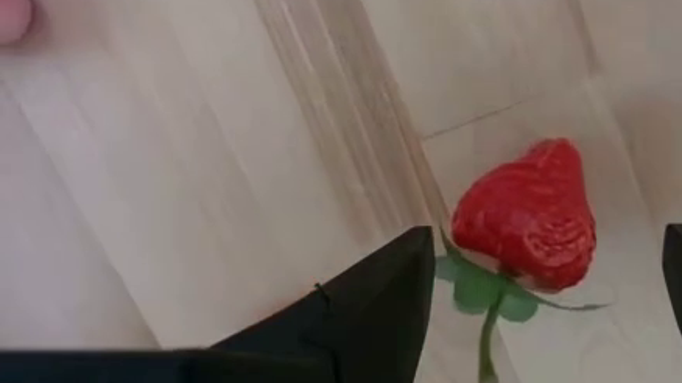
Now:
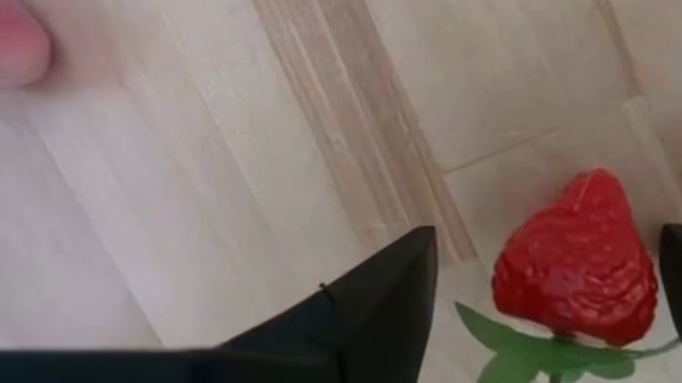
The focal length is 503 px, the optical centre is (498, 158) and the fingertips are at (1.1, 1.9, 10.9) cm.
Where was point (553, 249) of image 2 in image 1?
[515, 195]
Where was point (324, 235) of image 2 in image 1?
[304, 195]
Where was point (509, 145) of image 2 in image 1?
[480, 116]
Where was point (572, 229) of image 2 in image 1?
[533, 182]
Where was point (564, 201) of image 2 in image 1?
[528, 158]
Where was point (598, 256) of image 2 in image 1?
[553, 207]
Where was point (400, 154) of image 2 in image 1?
[381, 121]
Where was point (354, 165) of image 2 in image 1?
[335, 130]
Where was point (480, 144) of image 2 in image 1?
[454, 114]
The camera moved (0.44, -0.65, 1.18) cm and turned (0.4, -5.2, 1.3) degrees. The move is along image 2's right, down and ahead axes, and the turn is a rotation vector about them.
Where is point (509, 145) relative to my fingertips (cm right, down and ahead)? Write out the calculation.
Same point in image 1: (480, 116)
Lens distortion: small
Without the rotation = (480, 116) rotated by (-0.4, 5.2, -1.3) degrees = (525, 119)
Parallax in y = 119 − 145 = -26 px
Pixels from centre = 119 − 158 = -39 px
Depth = (focal length × move down − pixels from centre × move ahead) ÷ parallax = (503 × (-0.65) − (-39) × 1.18) ÷ (-26) = (-326.95 − (-46.02)) ÷ (-26) = -280.93 ÷ (-26) = 10.8 cm
Right of the camera = (x − centre x) × depth ÷ focal length = (509 − 498) × 10.8 ÷ 503 = 0.2 cm
Down from the camera = (y − centre y) × depth ÷ focal length = (145 − 158) × 10.8 ÷ 503 = -0.3 cm
Offset = (right, down, depth) − fingertips = (0.2, -0.3, 10.8) − (1.1, 1.9, 10.9) = (-0.9, -2.2, -0.1) cm
Would closing now pinch that exact spot? no
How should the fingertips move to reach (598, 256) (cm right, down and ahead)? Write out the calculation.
Same point in image 1: (553, 207)
Lens distortion: small
Without the rotation = (553, 207) rotated by (-0.4, 5.2, -1.3) degrees = (601, 209)
Parallax in y = 209 − 256 = -47 px
Pixels from centre = 209 − 158 = 51 px
Depth = (focal length × move down − pixels from centre × move ahead) ÷ parallax = (503 × (-0.65) − 51 × 1.18) ÷ (-47) = (-326.95 − 60.18) ÷ (-47) = -387.13 ÷ (-47) = 8.2 cm
Right of the camera = (x − centre x) × depth ÷ focal length = (598 − 498) × 8.2 ÷ 503 = 1.6 cm
Down from the camera = (y − centre y) × depth ÷ focal length = (256 − 158) × 8.2 ÷ 503 = 1.6 cm
Offset = (right, down, depth) − fingertips = (1.6, 1.6, 8.2) − (1.1, 1.9, 10.9) = (0.5, -0.3, -2.7) cm
Would closing now pinch that exact spot? maybe
